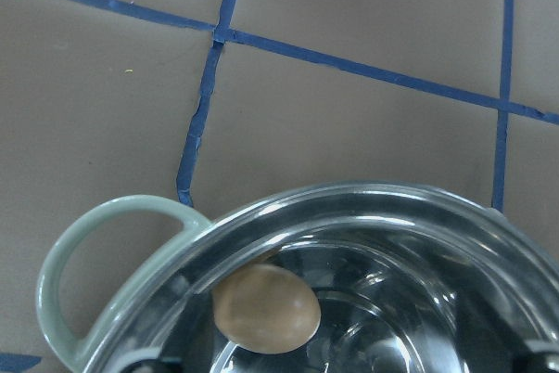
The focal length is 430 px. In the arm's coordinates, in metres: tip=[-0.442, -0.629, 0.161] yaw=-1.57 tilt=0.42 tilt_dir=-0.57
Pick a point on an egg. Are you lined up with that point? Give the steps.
Egg: at (266, 308)
Going straight down, the gripper lands at: (289, 291)
Error right in the image: about -0.013 m
Error up in the image: about -0.008 m
Image right, in the arm's axes = (cos(yaw), sin(yaw)) = (cos(-1.57), sin(-1.57)) = (0.001, -1.000)
Image up, in the arm's axes = (-sin(yaw), cos(yaw)) = (1.000, 0.001)
Move = error right * image right + error up * image up = -0.013 * (0.001, -1.000) + (-0.008) * (1.000, 0.001) = (-0.008, 0.013) m
New position = tip + move = (-0.442, -0.629) + (-0.008, 0.013) = (-0.450, -0.616) m
Distance to move = sqrt((-0.008)^2 + 0.013^2) = 0.015 m
Lined up (within 0.02 m)? 0.015 < 0.02, so yes
